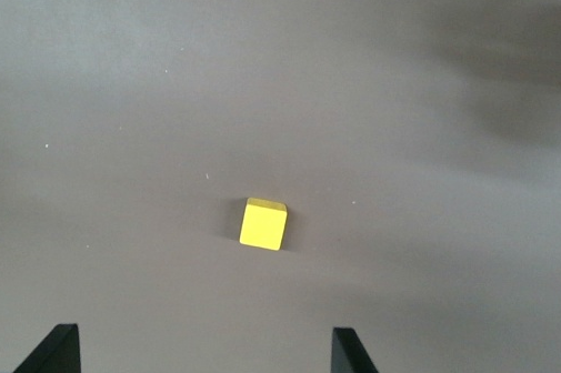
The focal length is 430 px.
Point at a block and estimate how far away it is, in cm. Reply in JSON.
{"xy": [266, 215], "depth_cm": 51.5}
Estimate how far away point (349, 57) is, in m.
0.520
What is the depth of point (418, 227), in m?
0.545
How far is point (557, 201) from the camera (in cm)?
52.3
